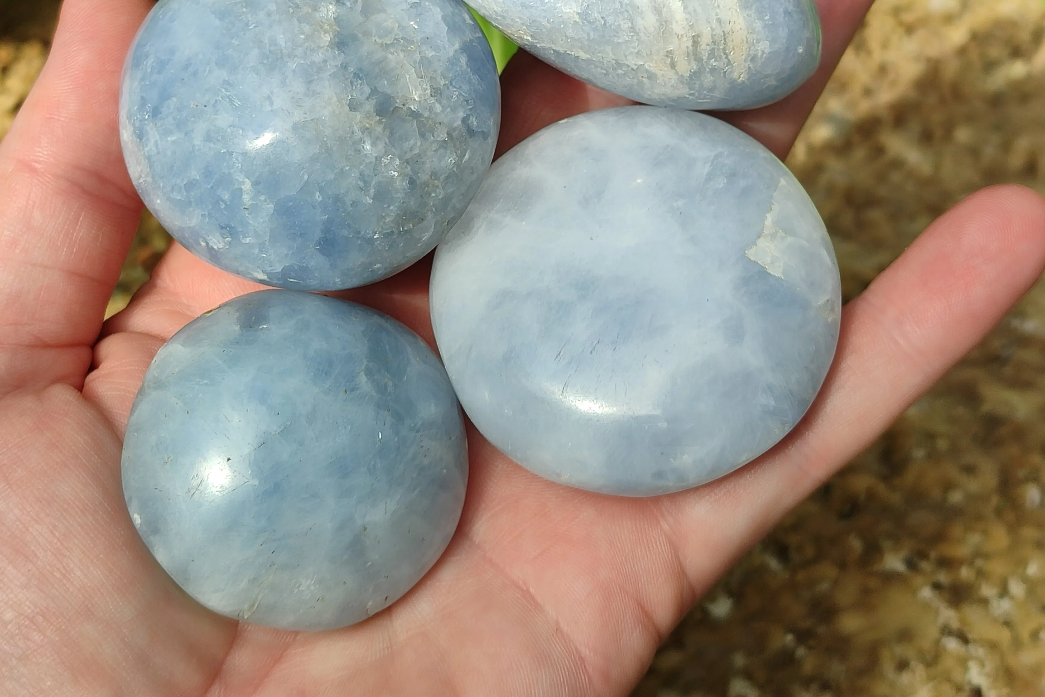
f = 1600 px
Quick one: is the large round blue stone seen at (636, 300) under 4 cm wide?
no
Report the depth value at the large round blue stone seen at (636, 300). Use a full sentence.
The camera depth at the large round blue stone seen at (636, 300) is 21.1 cm.
